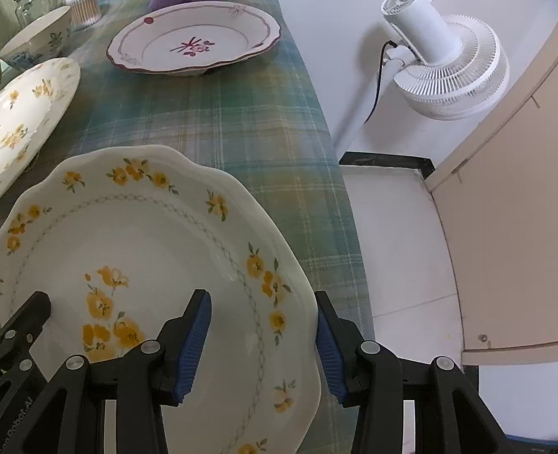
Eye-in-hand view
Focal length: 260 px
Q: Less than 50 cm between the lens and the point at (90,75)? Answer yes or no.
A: yes
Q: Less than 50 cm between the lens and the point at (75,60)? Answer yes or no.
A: yes
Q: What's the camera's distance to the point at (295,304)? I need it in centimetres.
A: 10 cm, roughly.
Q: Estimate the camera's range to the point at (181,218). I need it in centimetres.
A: Its depth is about 13 cm.
